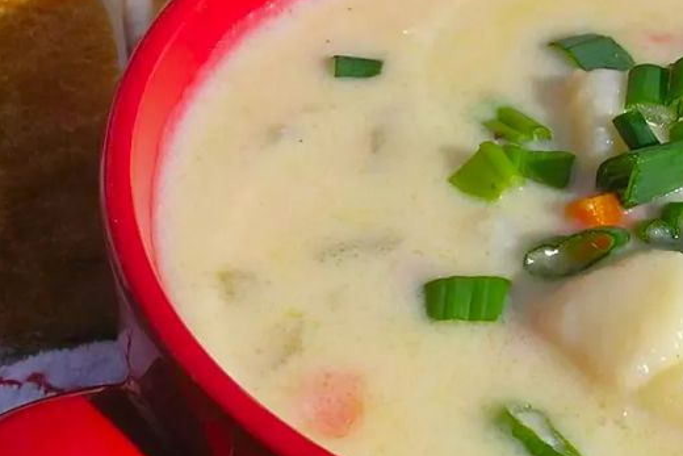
In real life, the sliced green onion at [574, 251] is about 0.6 inches long.
The sliced green onion at [574, 251] lies at roughly 10.7 inches from the camera.
